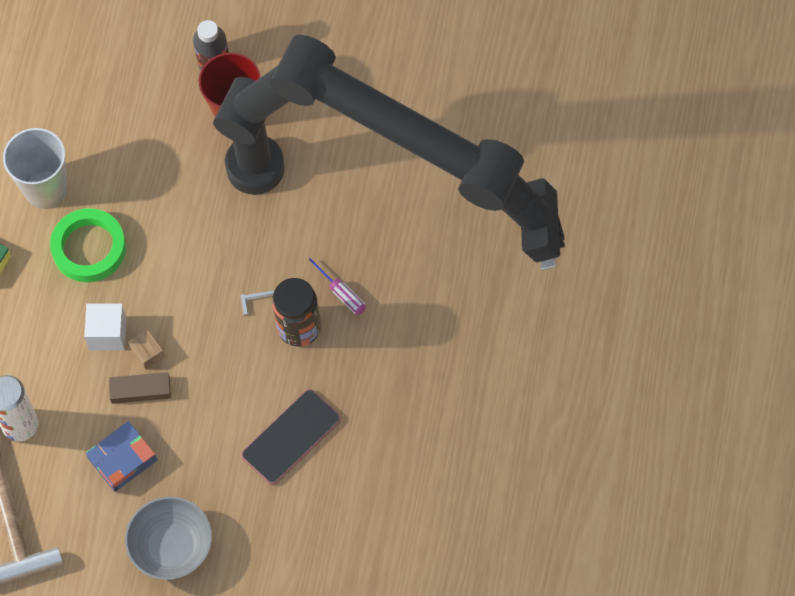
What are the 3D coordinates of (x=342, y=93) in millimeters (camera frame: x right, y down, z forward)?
(-73, -274, 3777)

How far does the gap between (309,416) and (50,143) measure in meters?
0.559

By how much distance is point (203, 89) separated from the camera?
163.43 inches

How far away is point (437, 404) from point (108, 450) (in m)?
0.473

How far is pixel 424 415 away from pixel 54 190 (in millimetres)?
637

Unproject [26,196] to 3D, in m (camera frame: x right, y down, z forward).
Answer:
(-0.547, -0.149, 4.152)

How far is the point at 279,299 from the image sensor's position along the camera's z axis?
398.3cm

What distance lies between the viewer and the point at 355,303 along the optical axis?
4080mm

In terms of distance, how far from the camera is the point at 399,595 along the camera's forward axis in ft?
12.880

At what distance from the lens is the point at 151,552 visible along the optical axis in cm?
396.0

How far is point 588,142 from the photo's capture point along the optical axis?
4.190 meters

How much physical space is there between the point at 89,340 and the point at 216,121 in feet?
1.202

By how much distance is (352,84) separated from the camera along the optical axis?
3780 mm

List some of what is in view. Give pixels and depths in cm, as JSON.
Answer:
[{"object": "jar", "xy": [296, 312], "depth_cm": 397.4}, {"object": "block", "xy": [140, 387], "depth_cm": 404.3}]

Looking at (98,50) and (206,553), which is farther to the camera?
(98,50)

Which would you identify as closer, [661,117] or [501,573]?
[501,573]

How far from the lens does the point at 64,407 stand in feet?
13.306

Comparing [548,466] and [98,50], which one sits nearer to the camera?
[548,466]
